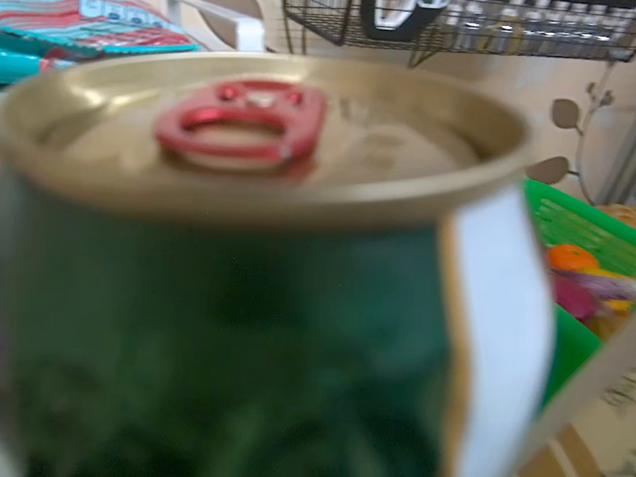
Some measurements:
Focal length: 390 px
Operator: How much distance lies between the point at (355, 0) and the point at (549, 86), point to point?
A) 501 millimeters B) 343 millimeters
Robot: A) 501 millimeters
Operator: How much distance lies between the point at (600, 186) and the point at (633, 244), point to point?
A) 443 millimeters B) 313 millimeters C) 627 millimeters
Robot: B) 313 millimeters
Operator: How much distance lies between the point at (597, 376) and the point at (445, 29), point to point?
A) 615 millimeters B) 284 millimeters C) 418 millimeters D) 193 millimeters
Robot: B) 284 millimeters
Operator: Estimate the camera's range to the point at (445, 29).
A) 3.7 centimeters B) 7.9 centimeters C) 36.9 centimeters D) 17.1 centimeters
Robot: C) 36.9 centimeters
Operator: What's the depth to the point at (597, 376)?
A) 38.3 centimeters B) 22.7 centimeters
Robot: B) 22.7 centimeters
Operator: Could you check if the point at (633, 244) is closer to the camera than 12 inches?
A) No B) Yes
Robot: A) No
